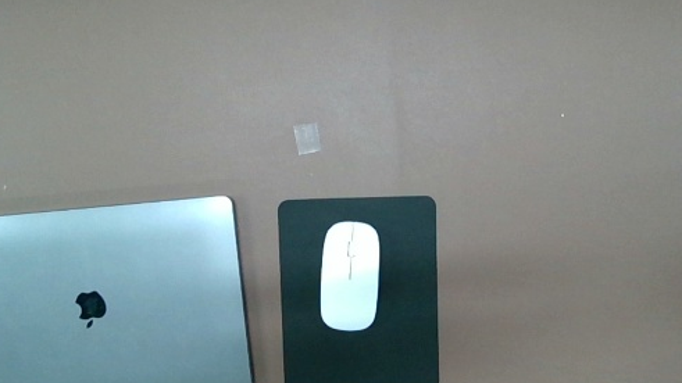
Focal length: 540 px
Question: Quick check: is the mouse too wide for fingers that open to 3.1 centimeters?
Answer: yes

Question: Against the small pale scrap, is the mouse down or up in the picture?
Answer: down

